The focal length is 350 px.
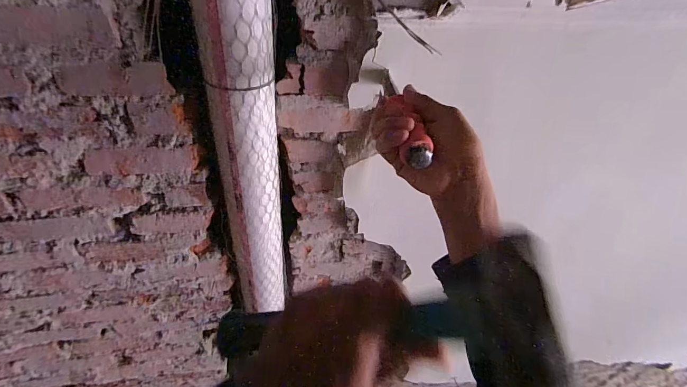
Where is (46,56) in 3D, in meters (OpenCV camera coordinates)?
(-0.337, -0.155, 0.391)

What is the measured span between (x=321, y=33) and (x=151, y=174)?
31.3 cm

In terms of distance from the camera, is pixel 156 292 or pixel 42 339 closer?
pixel 156 292

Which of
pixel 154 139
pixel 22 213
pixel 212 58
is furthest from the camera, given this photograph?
pixel 22 213

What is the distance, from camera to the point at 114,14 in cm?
37.8

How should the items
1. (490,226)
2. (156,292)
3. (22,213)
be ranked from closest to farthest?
1. (490,226)
2. (22,213)
3. (156,292)

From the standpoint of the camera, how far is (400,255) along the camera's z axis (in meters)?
0.73

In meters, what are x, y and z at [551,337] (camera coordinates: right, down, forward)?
(1.204, 0.831, 2.026)

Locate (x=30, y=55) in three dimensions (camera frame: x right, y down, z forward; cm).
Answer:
(-35.1, -15.5, 38.7)

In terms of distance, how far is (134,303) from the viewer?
0.69 m

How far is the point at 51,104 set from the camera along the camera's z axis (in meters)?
0.42

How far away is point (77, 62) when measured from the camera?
1.312ft

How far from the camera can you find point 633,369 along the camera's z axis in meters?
1.56

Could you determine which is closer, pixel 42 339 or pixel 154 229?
pixel 154 229

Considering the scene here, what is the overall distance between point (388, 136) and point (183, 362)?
83.5cm

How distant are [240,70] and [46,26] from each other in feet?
0.68

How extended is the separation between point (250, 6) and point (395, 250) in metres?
0.51

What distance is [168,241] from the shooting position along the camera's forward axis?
0.59m

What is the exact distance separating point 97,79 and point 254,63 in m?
0.19

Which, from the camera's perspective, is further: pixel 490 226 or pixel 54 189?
pixel 54 189

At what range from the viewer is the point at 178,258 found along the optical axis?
0.61 metres

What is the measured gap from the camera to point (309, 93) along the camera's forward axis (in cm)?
48.0

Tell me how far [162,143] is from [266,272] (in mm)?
303
